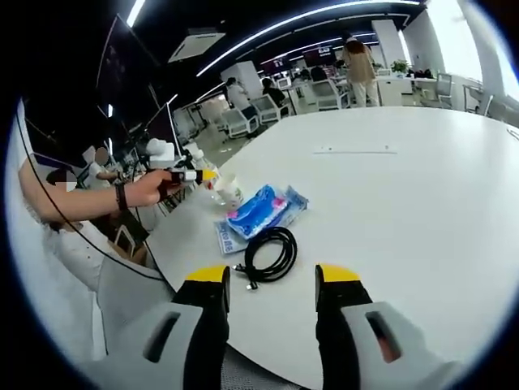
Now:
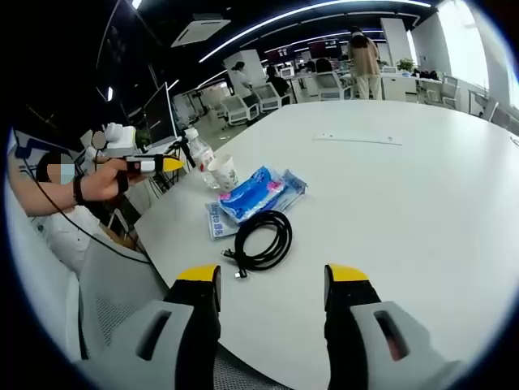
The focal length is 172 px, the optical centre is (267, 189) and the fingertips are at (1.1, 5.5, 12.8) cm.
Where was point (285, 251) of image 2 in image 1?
[291, 263]
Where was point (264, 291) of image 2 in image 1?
[273, 300]
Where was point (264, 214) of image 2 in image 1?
[270, 230]
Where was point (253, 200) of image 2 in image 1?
[259, 217]
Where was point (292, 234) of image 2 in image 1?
[297, 247]
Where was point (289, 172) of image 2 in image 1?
[292, 188]
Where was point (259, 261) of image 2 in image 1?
[268, 273]
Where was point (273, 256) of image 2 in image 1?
[281, 268]
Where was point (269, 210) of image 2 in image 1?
[275, 226]
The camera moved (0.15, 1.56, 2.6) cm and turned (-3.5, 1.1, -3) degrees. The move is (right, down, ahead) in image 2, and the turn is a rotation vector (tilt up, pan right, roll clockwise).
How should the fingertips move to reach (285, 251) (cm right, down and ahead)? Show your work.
Match in image 1: (291, 263)
Lens distortion: small
Without the rotation = (291, 263) rotated by (3.5, -1.1, 3) degrees = (284, 252)
Parallax in x = 284 - 285 = -1 px, too small to triangulate
Depth by eye ≈ 23.8 cm
Right of the camera ≈ 2.6 cm
Down from the camera ≈ 9.1 cm
Offset = (right, down, depth) - fingertips = (2.6, 9.1, 23.8) - (1.1, 5.5, 12.8) = (1.5, 3.6, 11.0) cm
Between the fingers? no
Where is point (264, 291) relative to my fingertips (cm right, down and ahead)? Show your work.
Match in image 1: (273, 300)
Lens distortion: too large to triangulate
Depth by eye ≈ 20.6 cm
Right of the camera ≈ -0.4 cm
Down from the camera ≈ 14.1 cm
Offset = (right, down, depth) - fingertips = (-0.4, 14.1, 20.6) - (1.1, 5.5, 12.8) = (-1.5, 8.6, 7.8) cm
Between the fingers? no
